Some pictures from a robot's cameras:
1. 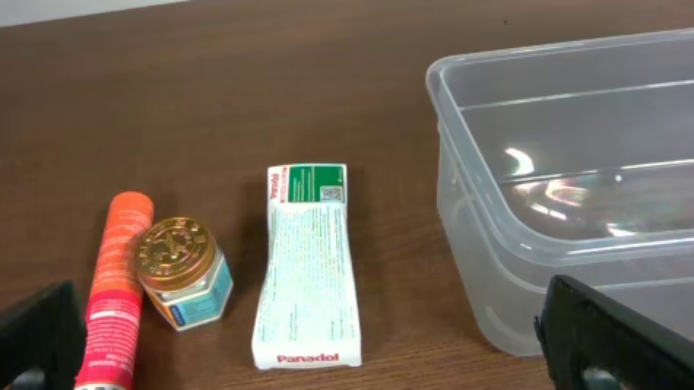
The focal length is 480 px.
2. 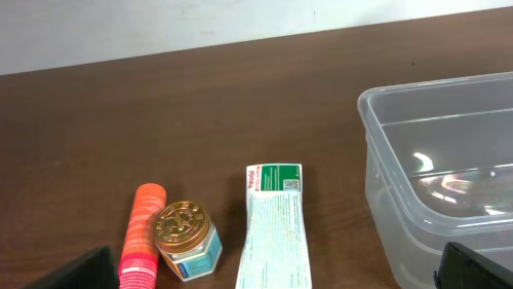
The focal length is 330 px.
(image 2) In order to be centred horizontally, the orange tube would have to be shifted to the right.
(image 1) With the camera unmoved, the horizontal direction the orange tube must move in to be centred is right.
